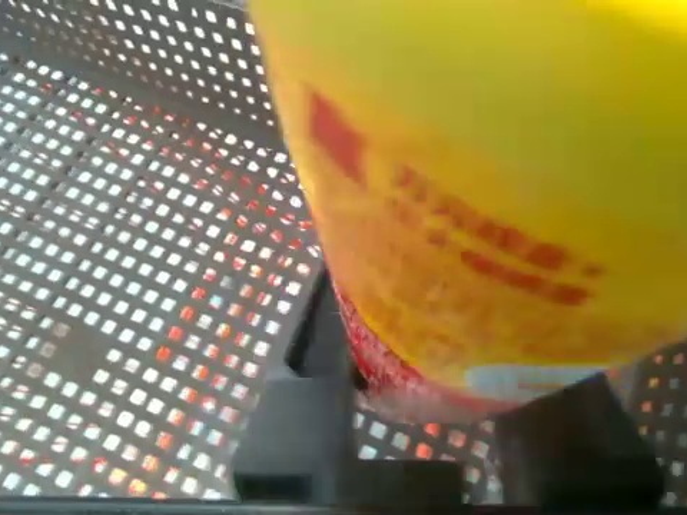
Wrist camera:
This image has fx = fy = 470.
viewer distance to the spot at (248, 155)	254 mm
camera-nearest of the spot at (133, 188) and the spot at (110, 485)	the spot at (110, 485)
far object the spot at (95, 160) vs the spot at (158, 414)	the spot at (95, 160)
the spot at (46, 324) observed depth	246 mm
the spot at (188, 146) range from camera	261 mm
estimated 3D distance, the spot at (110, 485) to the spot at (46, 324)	86 mm
